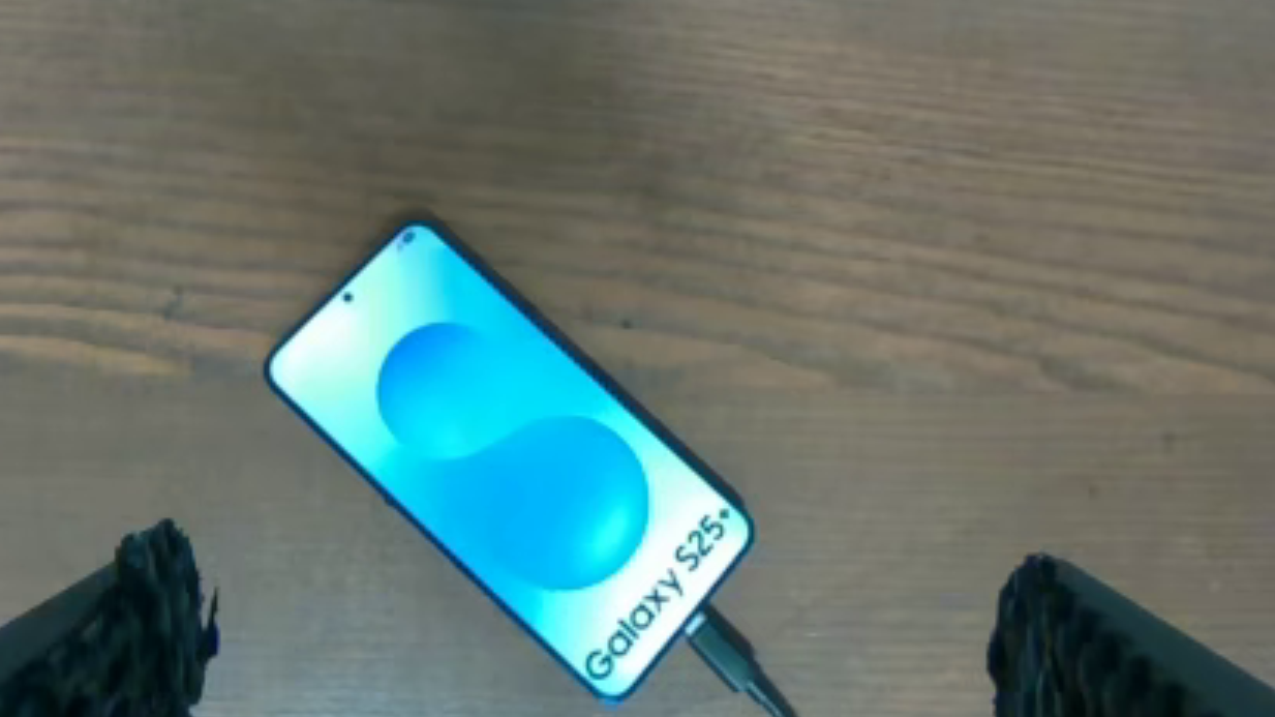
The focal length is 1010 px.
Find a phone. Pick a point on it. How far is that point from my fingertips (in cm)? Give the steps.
Where the fingertips would meet: pixel (590, 615), depth: about 9.5 cm
Phone: pixel (507, 445), depth: about 32.6 cm
Ahead = object depth - fingertip depth = 32.6 - 9.5 = 23.1 cm
Right of the fingertips: about -2.9 cm
Down from the fingertips: about 2.7 cm
Distance = sqrt(ahead^2 + right^2 + down^2) = sqrt(23.1^2 + (-2.9)^2 + 2.7^2) = 23.4 cm
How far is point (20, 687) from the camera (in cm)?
7.3
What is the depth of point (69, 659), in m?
0.08
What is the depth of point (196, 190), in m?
0.34
